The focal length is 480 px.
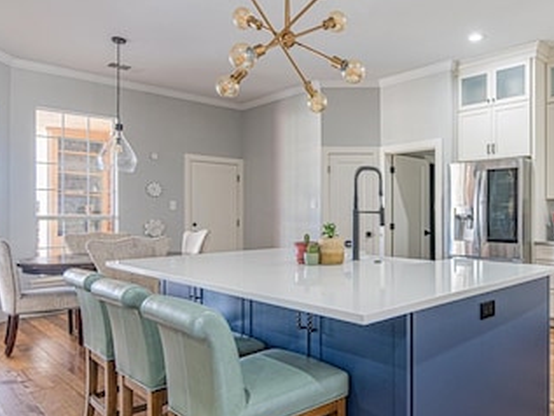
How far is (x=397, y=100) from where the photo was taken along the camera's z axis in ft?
18.3

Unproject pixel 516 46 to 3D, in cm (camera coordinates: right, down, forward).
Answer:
(237, -160, 435)

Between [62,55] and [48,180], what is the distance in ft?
4.78

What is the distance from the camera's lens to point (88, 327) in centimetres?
252

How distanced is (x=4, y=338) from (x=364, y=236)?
386cm

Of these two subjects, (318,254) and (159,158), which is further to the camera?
(159,158)

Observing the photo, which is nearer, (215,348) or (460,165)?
(215,348)

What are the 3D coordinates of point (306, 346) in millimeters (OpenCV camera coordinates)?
(142, 595, 2034)

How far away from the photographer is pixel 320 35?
14.7 ft

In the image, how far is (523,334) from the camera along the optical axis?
209 centimetres

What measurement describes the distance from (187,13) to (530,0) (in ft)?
9.12

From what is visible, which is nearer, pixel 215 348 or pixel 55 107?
pixel 215 348

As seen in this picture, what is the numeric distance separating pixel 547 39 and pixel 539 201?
1.55 metres

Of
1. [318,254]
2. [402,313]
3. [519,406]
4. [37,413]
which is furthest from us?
[37,413]

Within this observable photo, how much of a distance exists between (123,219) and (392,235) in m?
3.40

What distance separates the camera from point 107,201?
6.49 meters

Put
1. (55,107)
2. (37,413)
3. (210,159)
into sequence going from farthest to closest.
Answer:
(210,159) → (55,107) → (37,413)

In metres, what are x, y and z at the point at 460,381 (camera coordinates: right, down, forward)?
(0.72, 0.68, 1.73)

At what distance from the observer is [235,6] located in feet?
13.0

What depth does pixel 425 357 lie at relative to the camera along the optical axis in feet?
5.23

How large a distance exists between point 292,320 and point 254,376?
43 cm

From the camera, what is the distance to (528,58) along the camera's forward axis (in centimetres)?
429

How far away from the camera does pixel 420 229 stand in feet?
20.7
